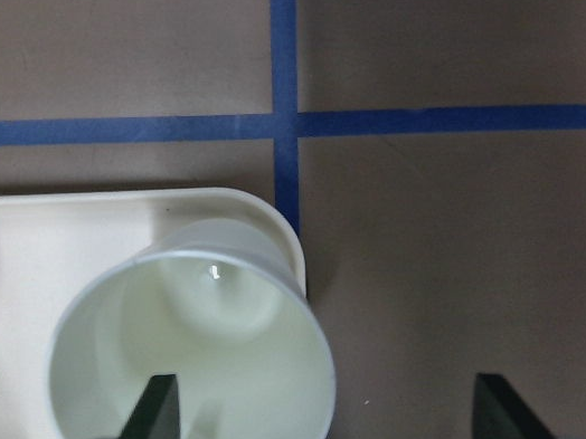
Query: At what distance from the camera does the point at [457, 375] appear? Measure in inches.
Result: Its depth is about 9.3 in.
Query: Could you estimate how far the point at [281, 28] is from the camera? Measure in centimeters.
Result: About 19.7 cm.
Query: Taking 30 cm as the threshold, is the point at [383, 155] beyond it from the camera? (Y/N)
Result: N.
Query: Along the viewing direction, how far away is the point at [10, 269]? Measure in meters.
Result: It's 0.213 m away.
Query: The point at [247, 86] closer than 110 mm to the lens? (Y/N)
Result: N.
